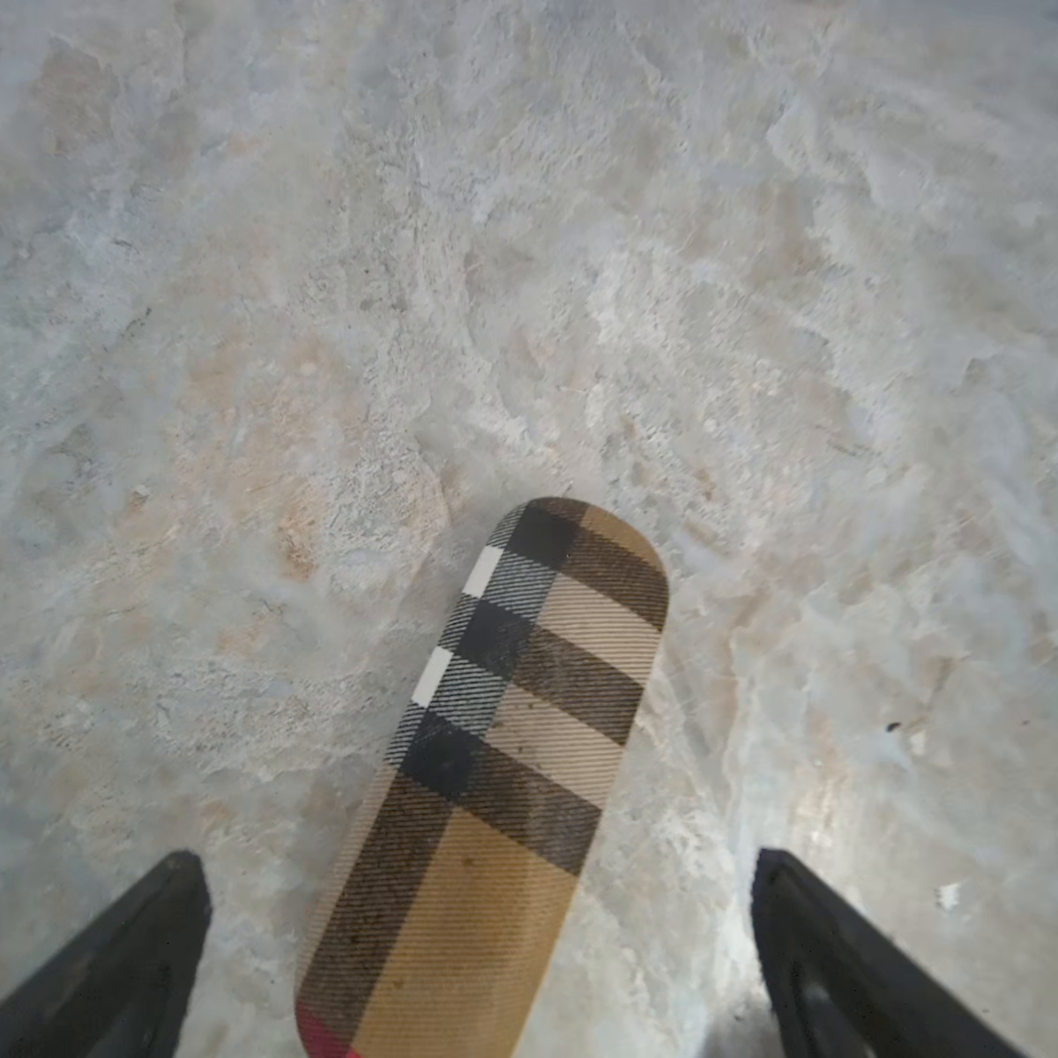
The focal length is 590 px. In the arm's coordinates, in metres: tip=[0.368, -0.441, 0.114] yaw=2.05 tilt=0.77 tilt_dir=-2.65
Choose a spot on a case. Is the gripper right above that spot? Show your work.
Case: pixel (520, 733)
Where the gripper would land: (487, 820)
Error right in the picture ≈ 0.010 m
Error up in the picture ≈ 0.021 m
Picture right, in the arm's axes = (cos(yaw), sin(yaw)) = (cos(2.05), sin(2.05)) = (-0.461, 0.887)
Picture up, in the arm's axes = (-sin(yaw), cos(yaw)) = (-0.887, -0.461)
Move = error right * picture right + error up * picture up = 0.010 * (-0.461, 0.887) + 0.021 * (-0.887, -0.461) = (-0.023, -0.001) m
Target = tip + move = (0.368, -0.441) + (-0.023, -0.001) = (0.345, -0.442) m
Length of the move = sqrt((-0.023)^2 + (-0.001)^2) = 0.023 m
Lined up (within 0.02 m)? 0.023 >= 0.02, so no
